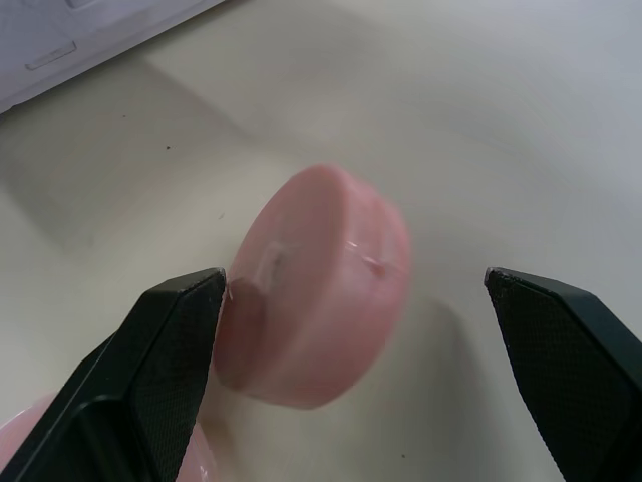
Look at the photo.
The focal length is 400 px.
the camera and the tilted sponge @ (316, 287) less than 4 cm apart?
no
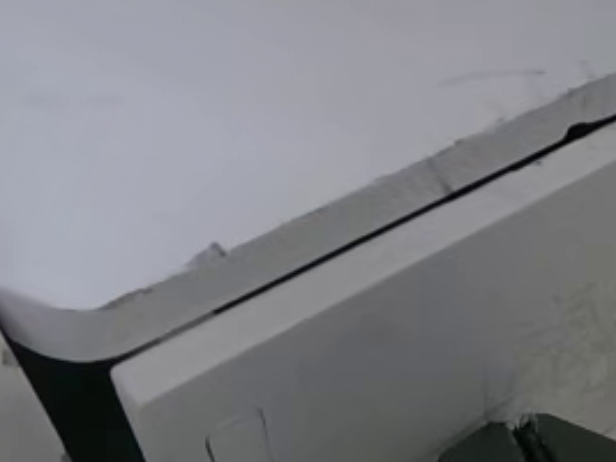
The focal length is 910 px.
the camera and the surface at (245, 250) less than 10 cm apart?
yes
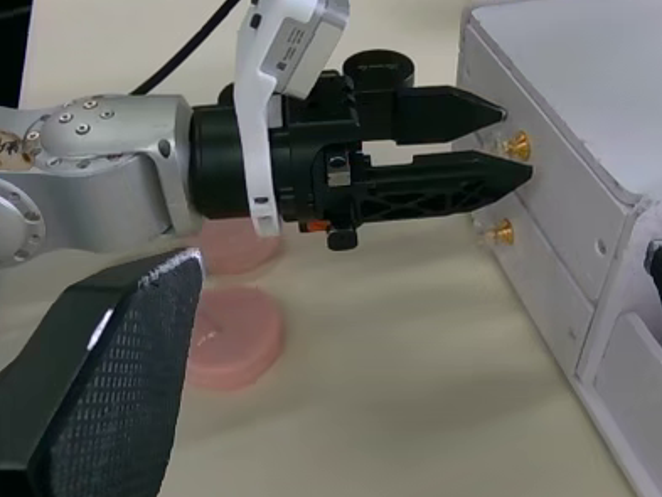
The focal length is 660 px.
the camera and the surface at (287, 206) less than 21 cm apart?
no
